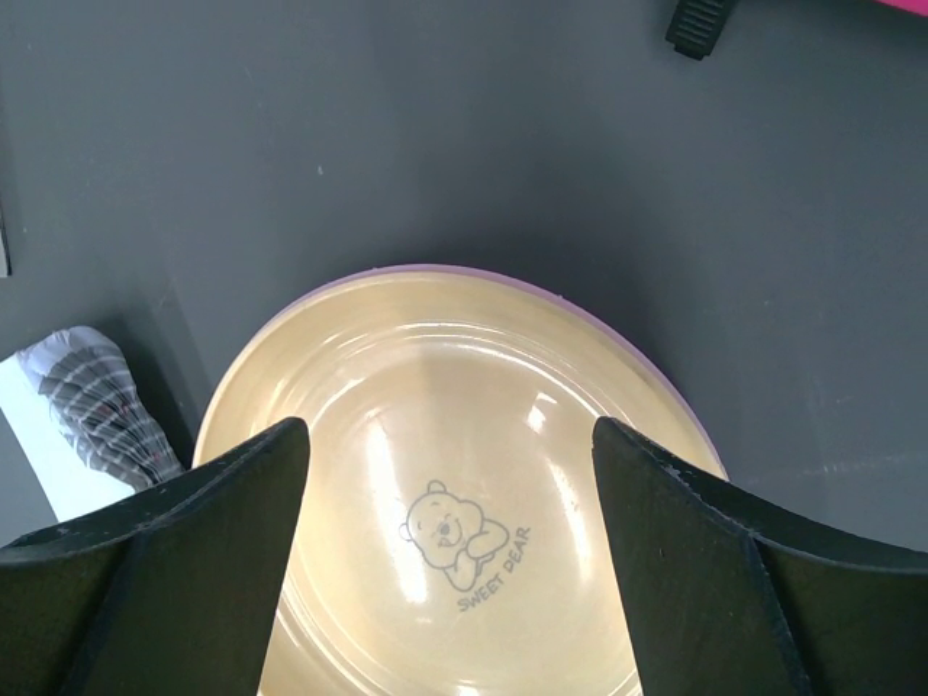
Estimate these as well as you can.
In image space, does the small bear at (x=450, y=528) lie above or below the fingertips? In the image, the small bear at (x=450, y=528) is below the fingertips.
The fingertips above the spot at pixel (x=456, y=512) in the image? Yes.
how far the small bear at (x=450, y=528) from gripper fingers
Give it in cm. About 7.5 cm.
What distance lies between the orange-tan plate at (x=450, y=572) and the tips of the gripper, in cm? My estimate: 8.9 cm.
